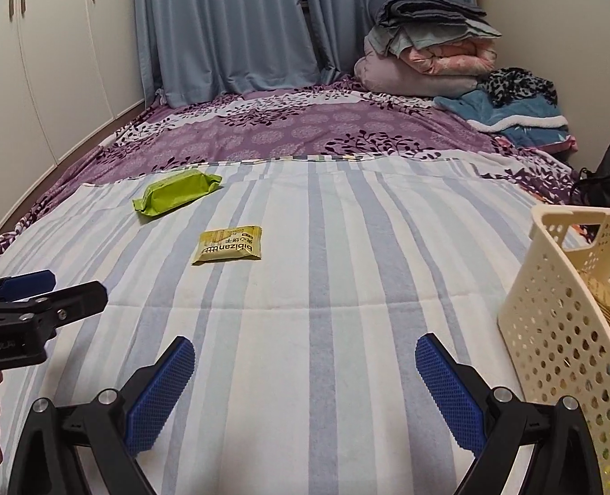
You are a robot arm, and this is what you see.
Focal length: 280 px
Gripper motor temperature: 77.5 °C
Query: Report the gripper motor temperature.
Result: 77.5 °C
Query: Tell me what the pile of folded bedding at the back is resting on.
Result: The pile of folded bedding is resting on the bed.
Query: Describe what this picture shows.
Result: A gripper with blue pads is held over a bed with a striped sheet, where two small packets lie near a plastic basket, with folded bedding and curtains behind.
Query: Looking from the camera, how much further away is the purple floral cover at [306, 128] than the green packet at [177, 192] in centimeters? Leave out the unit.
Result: 40.2
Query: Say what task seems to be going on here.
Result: The gripper seems to be picking up snack packets from the bed, perhaps to put them in the basket.
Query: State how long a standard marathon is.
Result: A standard marathon is about 42.2 kilometres long.
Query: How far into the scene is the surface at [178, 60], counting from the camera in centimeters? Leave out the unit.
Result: 109.9
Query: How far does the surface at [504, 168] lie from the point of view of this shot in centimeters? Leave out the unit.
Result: 59.5
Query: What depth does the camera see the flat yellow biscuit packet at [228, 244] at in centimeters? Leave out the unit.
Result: 28.1
